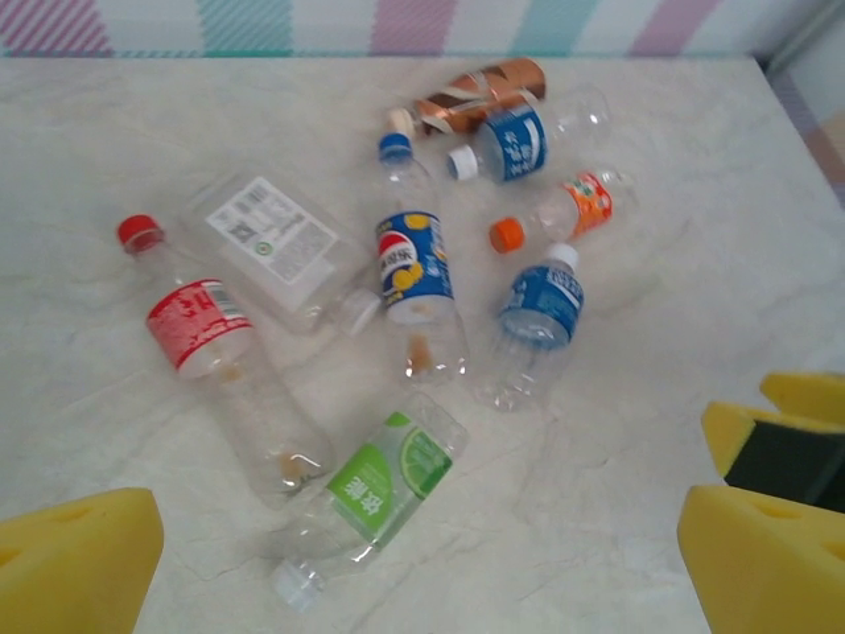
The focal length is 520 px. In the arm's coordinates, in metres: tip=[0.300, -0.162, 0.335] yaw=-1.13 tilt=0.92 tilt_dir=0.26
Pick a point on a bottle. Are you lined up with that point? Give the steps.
Bottle: pixel (345, 527)
Going straight down, the gripper lands at: (316, 551)
Gap right in the image ≈ 0.016 m
Gap up in the image ≈ 0.015 m
Image right, in the arm's axes = (cos(yaw), sin(yaw)) = (cos(-1.13), sin(-1.13)) = (0.427, -0.904)
Image up, in the arm's axes = (-sin(yaw), cos(yaw)) = (0.904, 0.427)
Move = gap right × image right + gap up × image up = 0.016 × (0.427, -0.904) + 0.015 × (0.904, 0.427) = (0.020, -0.008) m
Goal = tip + move = (0.300, -0.162) + (0.020, -0.008) = (0.320, -0.170) m
Distance to move = √(0.020² + (-0.008)²) = 0.022 m
Lined up (within 0.02 m)? 0.022 ≥ 0.02, so no
